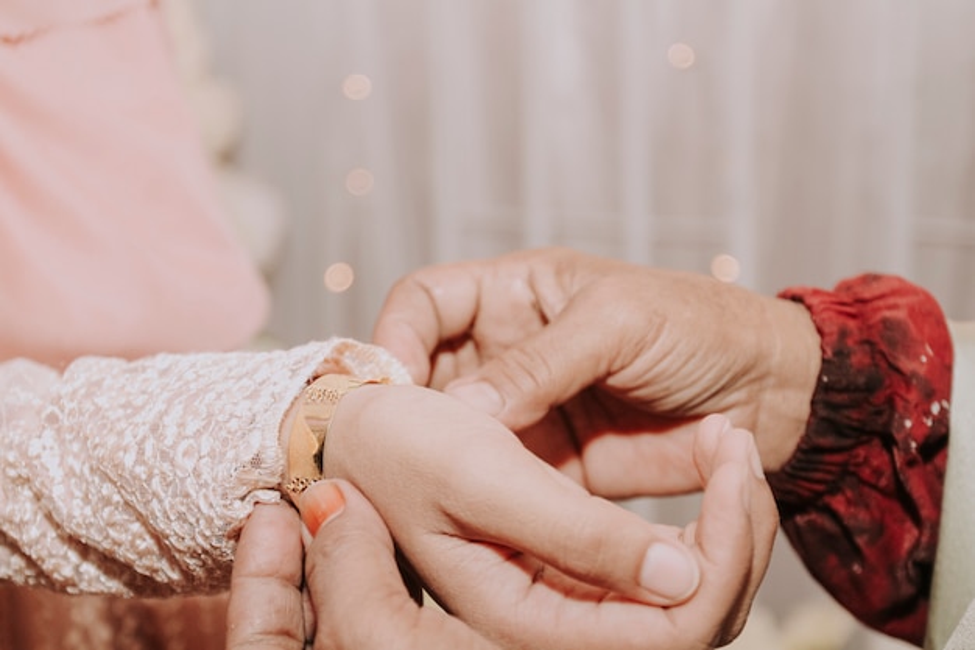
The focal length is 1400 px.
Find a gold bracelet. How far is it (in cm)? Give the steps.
Position in the image: (315, 429)
Endpoints: (287, 494), (338, 374)
Span in pixels = √((338 − 287)² + (494 − 374)²) = 130 px
Real span ≈ 4.4 cm
Depth = focal length × real span ÷ span in pixels = 1400 × 4.4 ÷ 130 = 47.4 cm
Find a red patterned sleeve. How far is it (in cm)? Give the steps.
Position in the image: (872, 449)
Endpoints: (869, 624), (876, 275)
Span in pixels = √((876 − 869)² + (624 − 275)²) = 349 px
Real span ≈ 13.9 cm
Depth = focal length × real span ÷ span in pixels = 1400 × 13.9 ÷ 349 = 55.8 cm
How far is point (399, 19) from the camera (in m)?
0.826
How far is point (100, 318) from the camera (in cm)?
58.6
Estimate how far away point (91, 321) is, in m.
0.582
